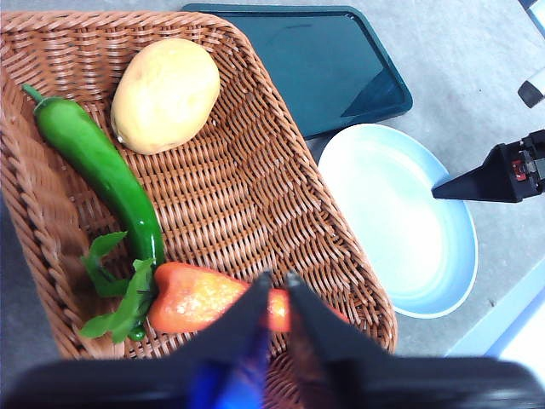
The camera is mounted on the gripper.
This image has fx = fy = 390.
Query: Give the 3D distance separating the long green pepper at pixel [98, 157] and the dark tray at pixel [328, 64].
1) 138.7 cm 2) 50.2 cm 3) 83.4 cm 4) 30.2 cm
Result: 4
Query: Now determine: the dark tray or the potato, which is farther from the camera?
1) the dark tray 2) the potato
Result: 1
Query: How far does the potato extend at its longest?
1) 8.9 cm 2) 2.1 cm 3) 5.5 cm 4) 3.4 cm
Result: 1
Query: I'd like to know which is nearer the camera: the wicker basket or the carrot.
1) the carrot 2) the wicker basket
Result: 1
